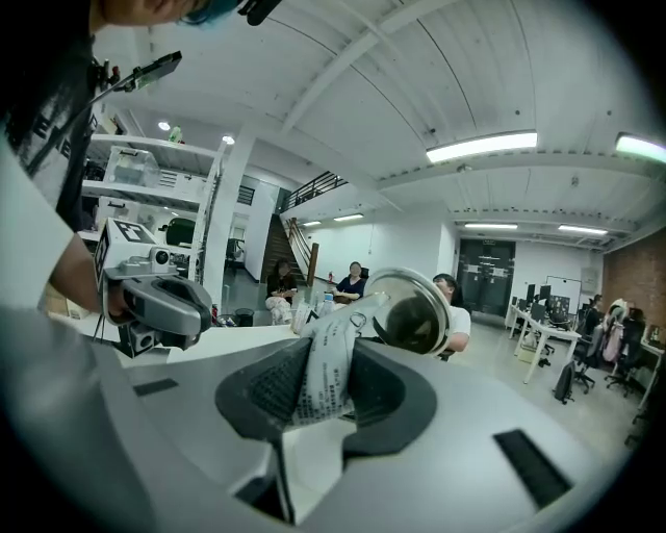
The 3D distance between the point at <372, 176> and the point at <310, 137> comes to 1.40 meters.
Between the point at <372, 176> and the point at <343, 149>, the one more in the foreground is the point at <343, 149>.
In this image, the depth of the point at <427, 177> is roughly 2.12 meters.
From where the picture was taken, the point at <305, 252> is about 5.19 meters away.
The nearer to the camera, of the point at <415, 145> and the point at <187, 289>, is the point at <187, 289>.
